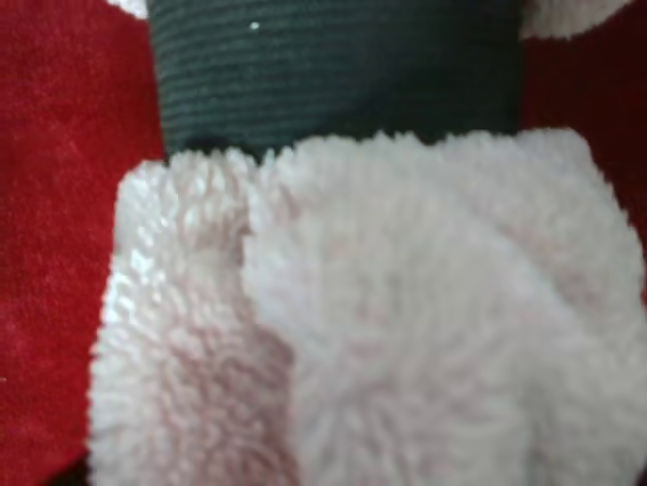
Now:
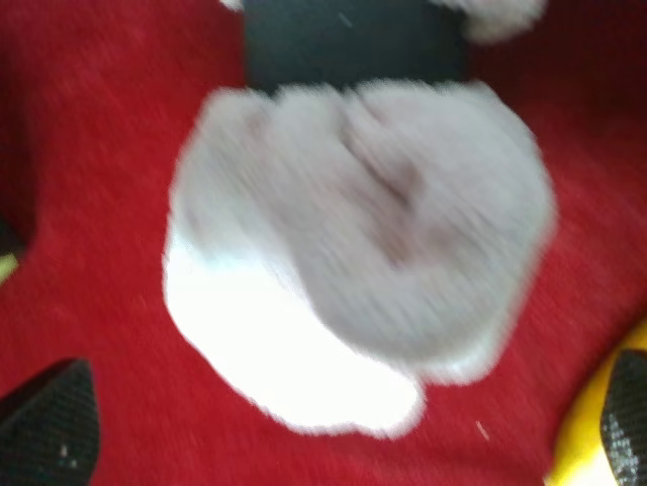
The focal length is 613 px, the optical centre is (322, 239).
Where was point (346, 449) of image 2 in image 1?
out of view
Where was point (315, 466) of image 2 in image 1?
out of view
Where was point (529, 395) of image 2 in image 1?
out of view
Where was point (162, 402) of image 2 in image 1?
out of view
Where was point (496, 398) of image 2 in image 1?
out of view
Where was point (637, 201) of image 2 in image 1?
out of view
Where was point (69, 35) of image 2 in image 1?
out of view
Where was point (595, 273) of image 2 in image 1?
out of view
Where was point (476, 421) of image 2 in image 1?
out of view
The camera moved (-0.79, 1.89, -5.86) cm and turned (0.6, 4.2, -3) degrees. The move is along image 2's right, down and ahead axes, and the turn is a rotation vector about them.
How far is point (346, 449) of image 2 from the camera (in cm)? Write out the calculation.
Match in image 1: out of view, so can't triangulate
Depth by eye ≈ 21.8 cm
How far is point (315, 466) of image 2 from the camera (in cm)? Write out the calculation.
Match in image 1: out of view, so can't triangulate
Depth by eye ≈ 22.0 cm
